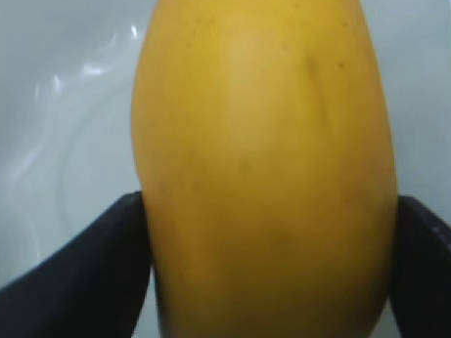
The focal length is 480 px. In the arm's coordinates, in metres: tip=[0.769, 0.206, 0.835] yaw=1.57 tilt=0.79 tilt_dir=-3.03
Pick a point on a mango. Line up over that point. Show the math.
Mango: pixel (266, 139)
Spot straight below the gripper: (265, 228)
Offset right in the picture ≈ 0.004 m
Offset up in the picture ≈ 0.007 m
Picture right, in the arm's axes = (cos(yaw), sin(yaw)) = (cos(1.57), sin(1.57)) = (0.001, 1.000)
Picture up, in the arm's axes = (-sin(yaw), cos(yaw)) = (-1.000, 0.001)
Move = offset right × picture right + offset up × picture up = 0.004 × (0.001, 1.000) + 0.007 × (-1.000, 0.001) = (-0.007, 0.004) m
New position = tip + move = (0.769, 0.206) + (-0.007, 0.004) = (0.762, 0.210) m
Length of the move = √((-0.007)² + 0.004²) = 0.008 m
Lined up before the move (within 0.02 m)? 0.008 < 0.02, so yes
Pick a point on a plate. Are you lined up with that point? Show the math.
Plate: pixel (30, 80)
Spot straight below the gripper: (265, 228)
Offset right in the picture ≈ -0.115 m
Offset up in the picture ≈ 0.078 m
Picture right, in the arm's axes = (cos(yaw), sin(yaw)) = (cos(1.57), sin(1.57)) = (0.001, 1.000)
Picture up, in the arm's axes = (-sin(yaw), cos(yaw)) = (-1.000, 0.001)
Move = offset right × picture right + offset up × picture up = -0.115 × (0.001, 1.000) + 0.078 × (-1.000, 0.001) = (-0.078, -0.115) m
New position = tip + move = (0.769, 0.206) + (-0.078, -0.115) = (0.691, 0.091) m
Length of the move = √((-0.078)² + (-0.115)²) = 0.139 m
Lined up (within 0.02 m)? 0.139 ≥ 0.02, so no
